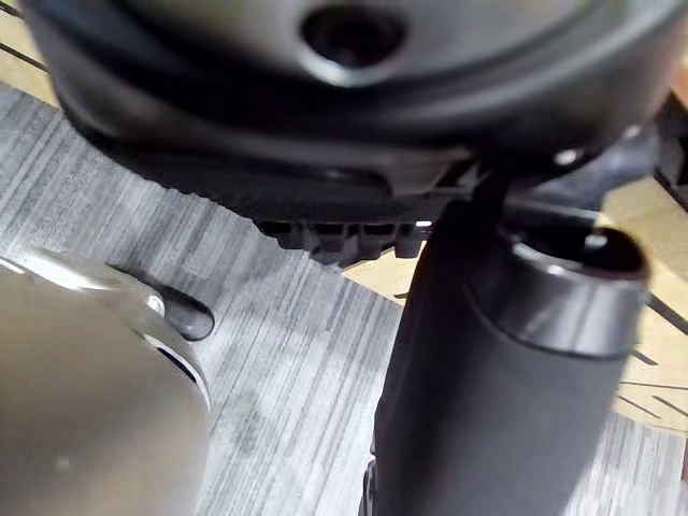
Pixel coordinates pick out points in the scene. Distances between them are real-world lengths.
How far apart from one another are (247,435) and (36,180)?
536 mm

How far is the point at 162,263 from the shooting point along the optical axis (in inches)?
21.01

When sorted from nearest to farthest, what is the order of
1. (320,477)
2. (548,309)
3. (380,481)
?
(548,309), (380,481), (320,477)

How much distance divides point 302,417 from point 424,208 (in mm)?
653

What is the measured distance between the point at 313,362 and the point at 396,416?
0.598 meters

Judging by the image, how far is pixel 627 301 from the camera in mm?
43

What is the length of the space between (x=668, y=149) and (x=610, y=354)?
0.734 feet

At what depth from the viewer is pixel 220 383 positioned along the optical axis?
1.884 ft

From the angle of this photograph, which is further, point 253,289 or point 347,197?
point 253,289

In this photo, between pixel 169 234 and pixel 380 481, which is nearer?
pixel 380 481

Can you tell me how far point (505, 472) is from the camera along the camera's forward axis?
54 mm

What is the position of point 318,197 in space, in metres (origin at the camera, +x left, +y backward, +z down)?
(0.007, -0.062, -0.015)

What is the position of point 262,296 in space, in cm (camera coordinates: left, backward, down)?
(17.6, -59.7, 3.9)

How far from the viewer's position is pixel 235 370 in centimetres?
58.4

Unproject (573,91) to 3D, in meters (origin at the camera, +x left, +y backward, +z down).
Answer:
(-0.028, -0.042, -0.024)

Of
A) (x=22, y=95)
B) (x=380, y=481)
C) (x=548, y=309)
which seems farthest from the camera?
(x=22, y=95)

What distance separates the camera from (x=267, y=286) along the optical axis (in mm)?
599

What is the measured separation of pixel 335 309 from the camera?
2.144 feet

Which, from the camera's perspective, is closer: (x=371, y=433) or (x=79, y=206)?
(x=79, y=206)

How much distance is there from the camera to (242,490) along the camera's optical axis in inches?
23.25

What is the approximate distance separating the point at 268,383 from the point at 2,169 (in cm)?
52.8

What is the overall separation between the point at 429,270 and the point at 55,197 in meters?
0.650

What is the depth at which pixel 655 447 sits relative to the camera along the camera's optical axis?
106.3 cm
